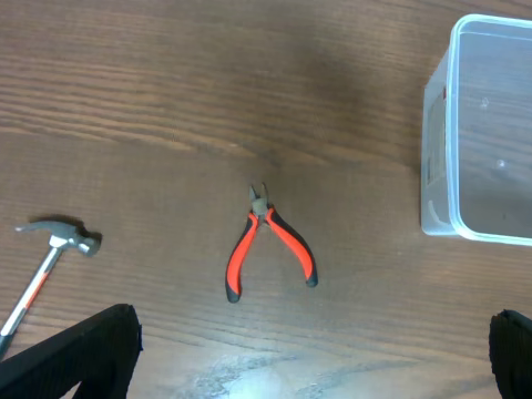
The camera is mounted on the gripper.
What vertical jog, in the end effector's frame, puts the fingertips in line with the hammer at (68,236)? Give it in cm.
9.6 cm down.
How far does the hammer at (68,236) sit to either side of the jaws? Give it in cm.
21.9 cm left.
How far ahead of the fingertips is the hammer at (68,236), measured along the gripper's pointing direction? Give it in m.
0.198 m.
